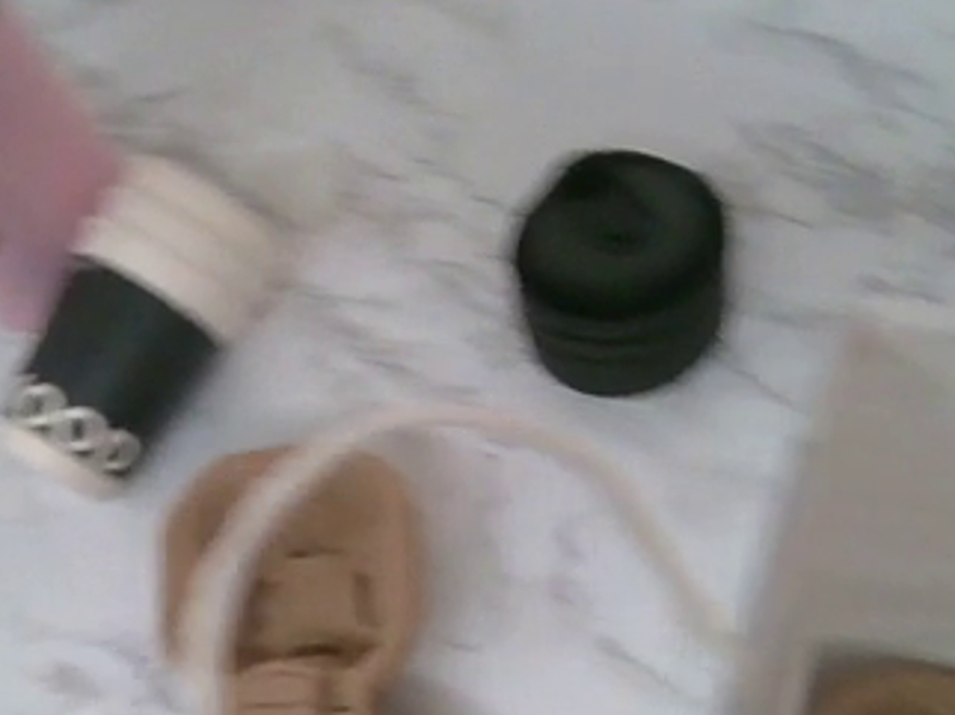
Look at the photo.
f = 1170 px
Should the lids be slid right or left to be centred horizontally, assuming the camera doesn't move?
left

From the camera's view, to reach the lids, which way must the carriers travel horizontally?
right

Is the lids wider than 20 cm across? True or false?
false

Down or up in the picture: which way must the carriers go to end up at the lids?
up

